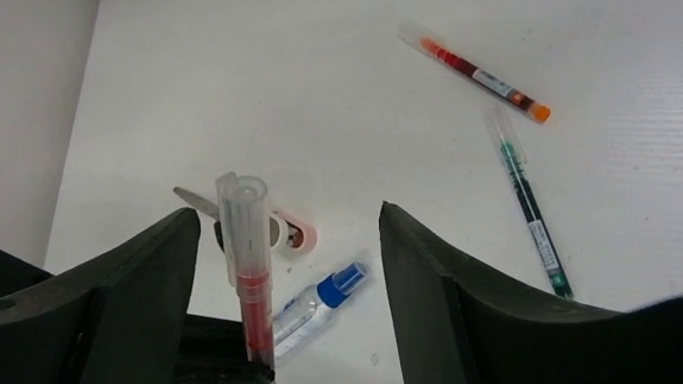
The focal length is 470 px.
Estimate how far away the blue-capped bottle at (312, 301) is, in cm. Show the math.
Real span ~ 3.1 cm
Edge pixels: (303, 290), (328, 321)
Span in pixels = sqrt((328 - 303)**2 + (321 - 290)**2) = 40 px
Distance = focal length * real span / span in pixels = 470 * 3.1 / 40 = 36.4 cm
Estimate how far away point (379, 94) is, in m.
0.390
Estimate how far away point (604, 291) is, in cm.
26.5
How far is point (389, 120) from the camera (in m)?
0.380
